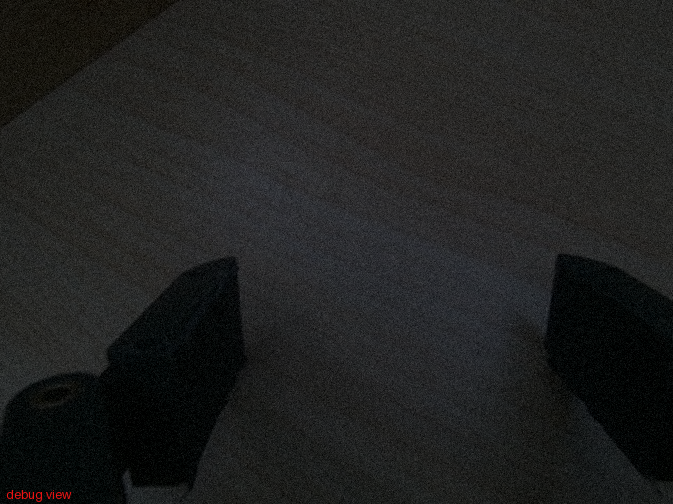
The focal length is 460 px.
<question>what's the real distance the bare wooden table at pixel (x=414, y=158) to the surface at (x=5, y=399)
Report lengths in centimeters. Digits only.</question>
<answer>11.7</answer>
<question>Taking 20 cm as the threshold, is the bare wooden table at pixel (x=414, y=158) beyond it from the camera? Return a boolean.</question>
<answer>false</answer>
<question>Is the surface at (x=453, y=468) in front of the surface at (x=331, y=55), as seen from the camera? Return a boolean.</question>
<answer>true</answer>
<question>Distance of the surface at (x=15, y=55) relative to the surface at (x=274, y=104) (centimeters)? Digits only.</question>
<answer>7.6</answer>
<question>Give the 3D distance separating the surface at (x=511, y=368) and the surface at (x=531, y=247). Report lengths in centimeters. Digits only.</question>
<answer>3.3</answer>
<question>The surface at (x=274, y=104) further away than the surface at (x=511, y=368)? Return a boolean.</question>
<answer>true</answer>
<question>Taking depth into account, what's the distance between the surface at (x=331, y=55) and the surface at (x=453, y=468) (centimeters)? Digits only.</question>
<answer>13.2</answer>
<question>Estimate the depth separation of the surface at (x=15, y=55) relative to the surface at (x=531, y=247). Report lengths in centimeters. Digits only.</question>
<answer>2.2</answer>
